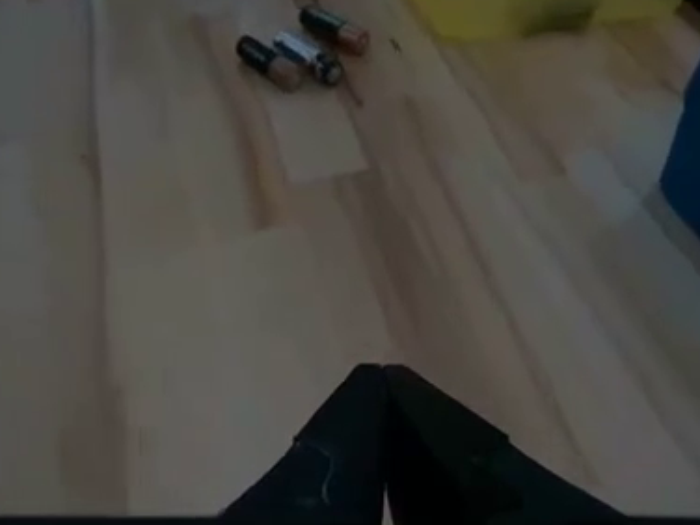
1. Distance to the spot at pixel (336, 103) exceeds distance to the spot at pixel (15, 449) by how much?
About 13.1cm.
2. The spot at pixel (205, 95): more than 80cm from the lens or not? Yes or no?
no
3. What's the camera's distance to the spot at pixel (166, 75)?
35.6cm from the camera.
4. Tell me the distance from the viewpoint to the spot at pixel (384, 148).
31.7cm or so.
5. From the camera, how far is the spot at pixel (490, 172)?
30.7cm.
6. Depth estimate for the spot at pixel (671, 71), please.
The depth is 36.3cm.
